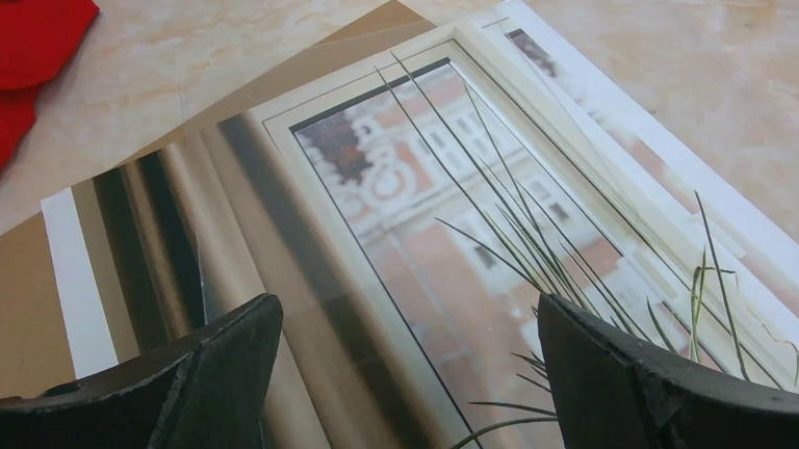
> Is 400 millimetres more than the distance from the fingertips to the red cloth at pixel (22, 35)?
Yes
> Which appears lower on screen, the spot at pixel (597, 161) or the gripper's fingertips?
The gripper's fingertips
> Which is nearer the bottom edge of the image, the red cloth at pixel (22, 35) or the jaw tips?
The jaw tips
